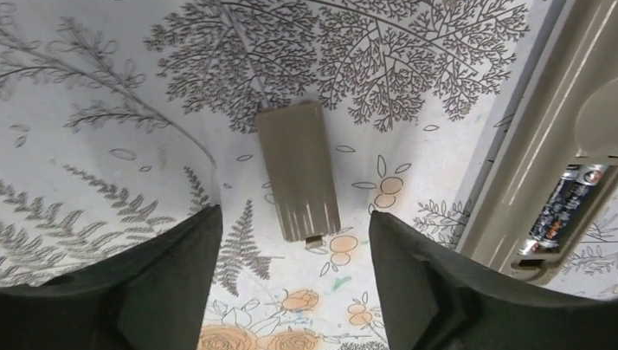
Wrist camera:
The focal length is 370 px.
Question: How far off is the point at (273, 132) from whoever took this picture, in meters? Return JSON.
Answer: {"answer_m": 0.132}

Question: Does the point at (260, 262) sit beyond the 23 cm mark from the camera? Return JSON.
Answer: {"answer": false}

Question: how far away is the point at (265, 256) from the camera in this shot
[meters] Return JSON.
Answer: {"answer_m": 0.172}

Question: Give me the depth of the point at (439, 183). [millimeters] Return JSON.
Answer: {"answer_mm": 157}

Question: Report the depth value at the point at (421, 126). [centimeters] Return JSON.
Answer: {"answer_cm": 14.0}

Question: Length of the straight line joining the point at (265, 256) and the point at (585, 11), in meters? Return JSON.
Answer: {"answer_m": 0.146}

